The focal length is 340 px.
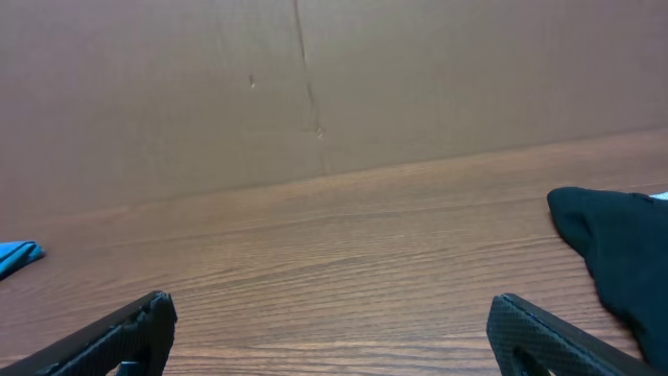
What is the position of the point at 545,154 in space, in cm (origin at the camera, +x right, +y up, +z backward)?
(35.3, 5.4, -55.3)

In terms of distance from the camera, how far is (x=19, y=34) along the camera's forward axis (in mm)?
597

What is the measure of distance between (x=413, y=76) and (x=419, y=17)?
90 millimetres

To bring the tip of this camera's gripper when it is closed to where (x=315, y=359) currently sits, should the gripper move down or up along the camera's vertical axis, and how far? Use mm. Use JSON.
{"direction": "down", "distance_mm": 117}

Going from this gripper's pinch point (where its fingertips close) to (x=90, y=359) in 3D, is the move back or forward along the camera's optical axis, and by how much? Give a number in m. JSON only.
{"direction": "back", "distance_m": 0.031}

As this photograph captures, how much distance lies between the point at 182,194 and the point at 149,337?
687 millimetres

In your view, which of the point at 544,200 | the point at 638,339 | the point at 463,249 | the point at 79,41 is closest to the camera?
the point at 638,339

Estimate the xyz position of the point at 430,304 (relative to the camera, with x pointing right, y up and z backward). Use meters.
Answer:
(0.096, -0.113, -0.324)

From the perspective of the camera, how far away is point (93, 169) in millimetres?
710

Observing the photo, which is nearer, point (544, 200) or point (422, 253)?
point (422, 253)

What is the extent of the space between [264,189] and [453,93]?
1.260 feet

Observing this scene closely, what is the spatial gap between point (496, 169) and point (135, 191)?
711 mm

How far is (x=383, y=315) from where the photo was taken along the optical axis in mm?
324

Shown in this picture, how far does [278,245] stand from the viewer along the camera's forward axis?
47.2cm

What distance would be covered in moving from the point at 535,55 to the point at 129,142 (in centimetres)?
75.2

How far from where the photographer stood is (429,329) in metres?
0.299

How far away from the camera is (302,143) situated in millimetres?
638

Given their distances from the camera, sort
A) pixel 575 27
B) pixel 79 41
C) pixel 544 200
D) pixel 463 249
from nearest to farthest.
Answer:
pixel 463 249 → pixel 544 200 → pixel 575 27 → pixel 79 41

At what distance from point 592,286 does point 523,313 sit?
301 mm

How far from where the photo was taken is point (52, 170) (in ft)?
2.367

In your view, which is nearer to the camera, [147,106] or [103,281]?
[103,281]

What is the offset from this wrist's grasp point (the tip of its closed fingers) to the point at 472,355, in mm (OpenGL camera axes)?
(113, -100, -174)

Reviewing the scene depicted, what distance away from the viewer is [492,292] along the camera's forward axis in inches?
12.63

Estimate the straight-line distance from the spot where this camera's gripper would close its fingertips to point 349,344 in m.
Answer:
0.234

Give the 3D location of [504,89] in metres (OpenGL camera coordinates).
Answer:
(0.289, 0.162, -0.561)

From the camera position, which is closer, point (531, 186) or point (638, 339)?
point (638, 339)

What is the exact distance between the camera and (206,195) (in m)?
0.695
